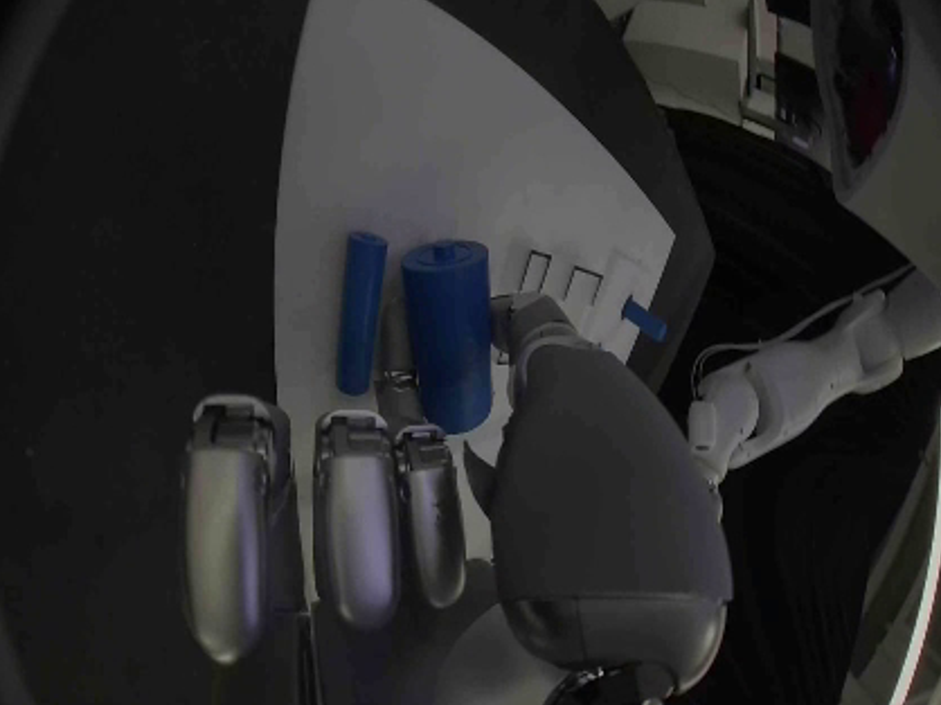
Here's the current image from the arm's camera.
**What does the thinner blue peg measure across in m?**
About 0.015 meters across.

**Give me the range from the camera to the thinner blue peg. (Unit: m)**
Roughly 0.106 meters from the viewpoint.

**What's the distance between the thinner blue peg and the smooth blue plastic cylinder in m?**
I'd say 0.031 meters.

